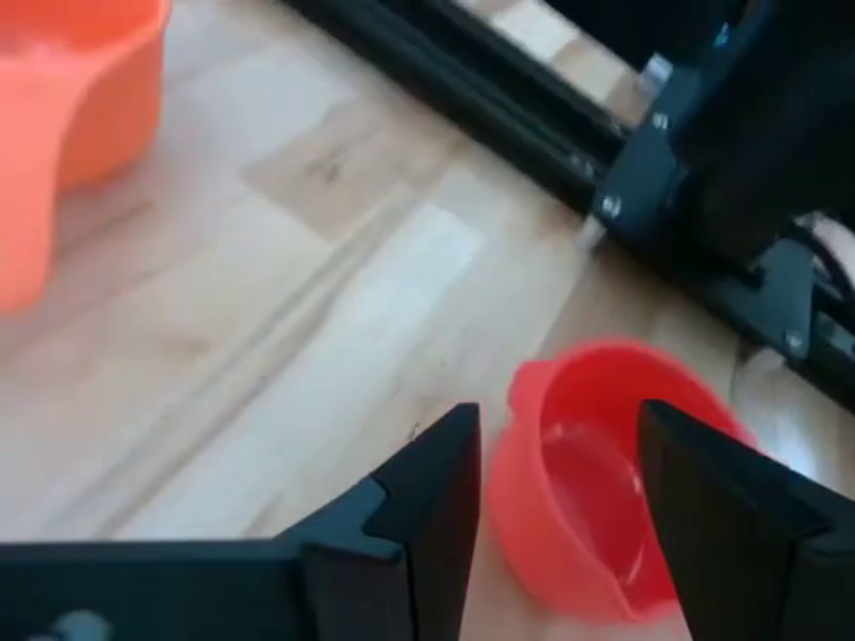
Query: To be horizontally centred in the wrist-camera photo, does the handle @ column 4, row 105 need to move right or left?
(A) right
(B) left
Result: A
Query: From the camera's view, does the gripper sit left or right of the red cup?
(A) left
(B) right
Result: A
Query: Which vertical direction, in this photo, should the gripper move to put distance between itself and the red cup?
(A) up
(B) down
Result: A
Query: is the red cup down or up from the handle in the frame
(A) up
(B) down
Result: B
